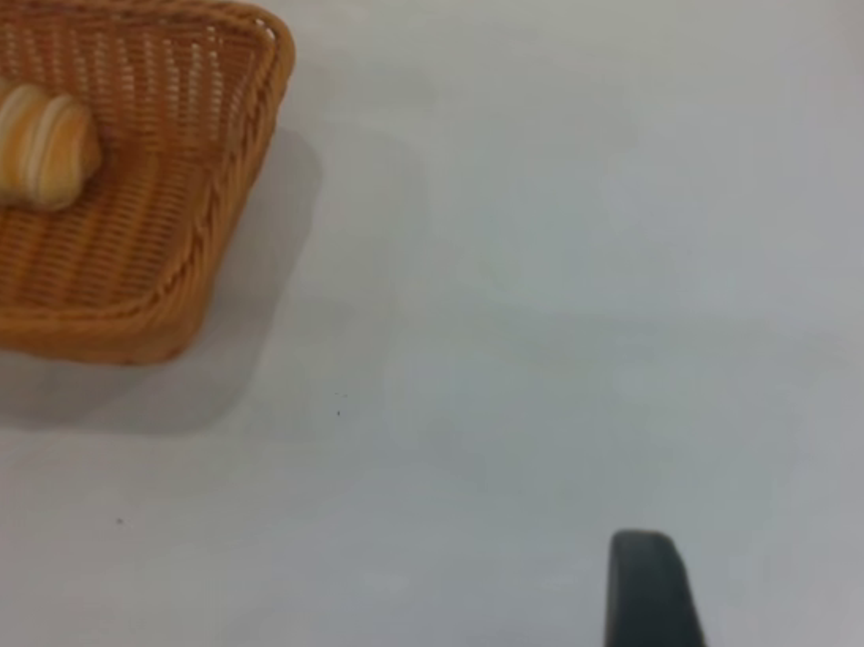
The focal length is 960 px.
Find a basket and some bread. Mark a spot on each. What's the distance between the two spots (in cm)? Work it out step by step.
Basket: pixel (103, 281), depth ≈ 47.9 cm
Bread: pixel (33, 141), depth ≈ 47.3 cm
Gap in the image plane ≈ 7.5 cm
Depth gap = 47.9 − 47.3 = 0.6 cm
Total distance = √(gap in the image plane² + depth gap²) = √(7.5² + 0.6²) = 7.5 cm
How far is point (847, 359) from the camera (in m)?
0.49
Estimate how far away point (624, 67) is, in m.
0.60
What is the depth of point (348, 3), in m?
0.61
